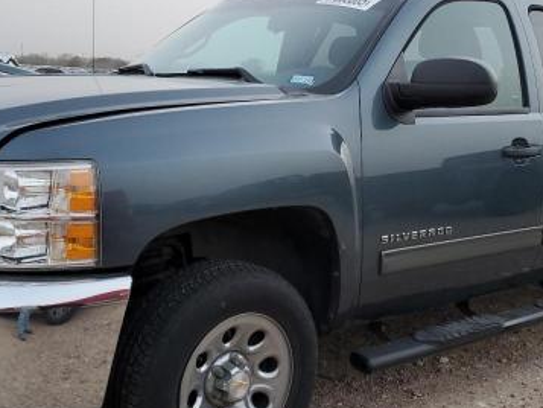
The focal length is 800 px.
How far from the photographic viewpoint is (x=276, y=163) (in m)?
2.69

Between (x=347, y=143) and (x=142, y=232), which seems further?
(x=347, y=143)

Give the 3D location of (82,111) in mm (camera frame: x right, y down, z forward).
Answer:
(-559, -272, 2402)

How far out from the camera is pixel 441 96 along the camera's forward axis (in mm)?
2951

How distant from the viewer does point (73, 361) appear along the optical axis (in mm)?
2271

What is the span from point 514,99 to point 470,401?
4.57 feet

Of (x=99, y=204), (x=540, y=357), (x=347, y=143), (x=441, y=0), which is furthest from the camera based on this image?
(x=540, y=357)

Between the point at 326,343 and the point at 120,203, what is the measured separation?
2.22 m

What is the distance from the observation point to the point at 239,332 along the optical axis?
8.89 ft

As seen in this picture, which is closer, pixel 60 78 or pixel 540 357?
pixel 60 78

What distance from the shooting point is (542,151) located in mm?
3671

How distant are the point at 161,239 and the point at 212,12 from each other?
182 cm

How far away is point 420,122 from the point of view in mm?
3185

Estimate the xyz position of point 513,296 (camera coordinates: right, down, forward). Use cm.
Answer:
(159, 60, 525)

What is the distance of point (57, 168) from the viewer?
7.38ft

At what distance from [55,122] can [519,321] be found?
7.96 feet

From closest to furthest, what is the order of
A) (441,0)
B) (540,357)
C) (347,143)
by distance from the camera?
(347,143)
(441,0)
(540,357)

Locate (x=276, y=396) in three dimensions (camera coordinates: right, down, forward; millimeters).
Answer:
(16, 680, 2822)

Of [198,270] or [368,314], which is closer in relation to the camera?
[198,270]

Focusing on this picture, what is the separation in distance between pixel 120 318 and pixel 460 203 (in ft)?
5.21

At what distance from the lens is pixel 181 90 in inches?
107

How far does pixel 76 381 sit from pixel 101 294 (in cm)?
27

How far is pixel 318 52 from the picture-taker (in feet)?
10.7
